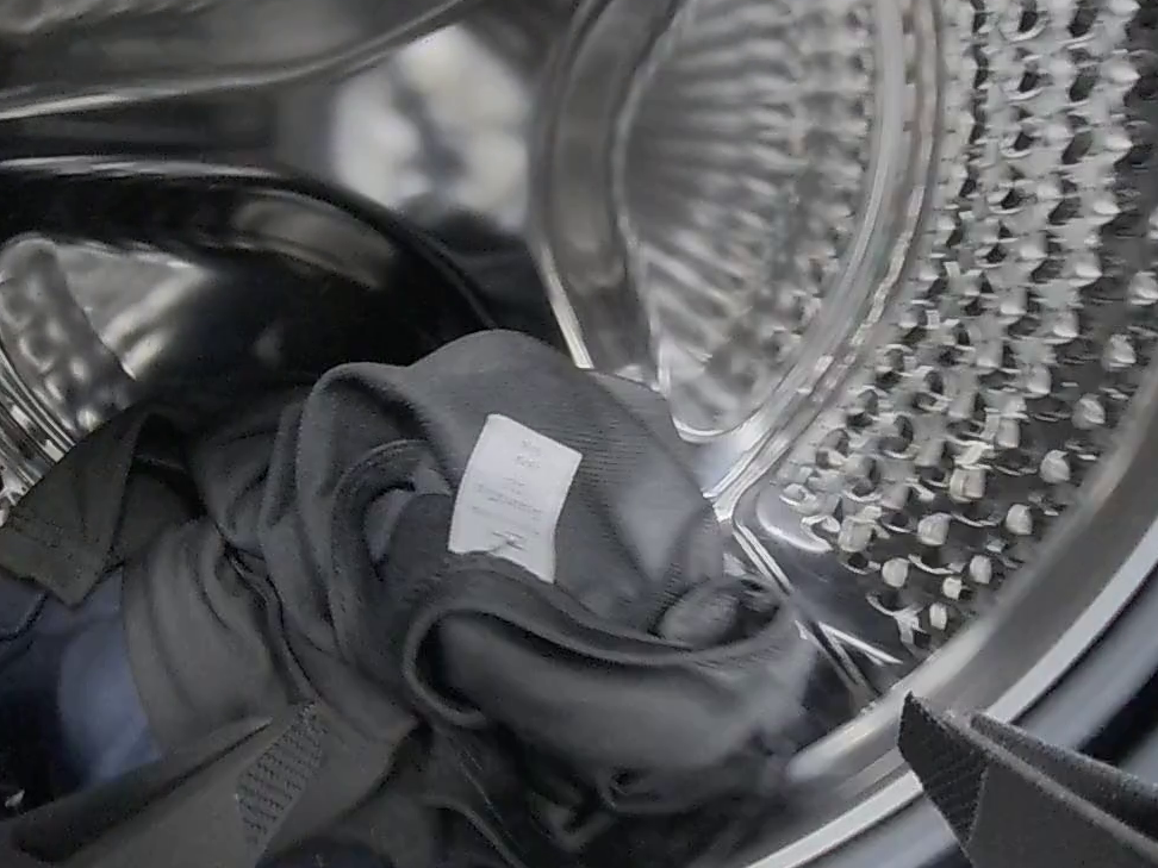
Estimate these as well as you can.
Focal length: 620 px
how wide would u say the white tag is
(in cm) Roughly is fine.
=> about 2 cm
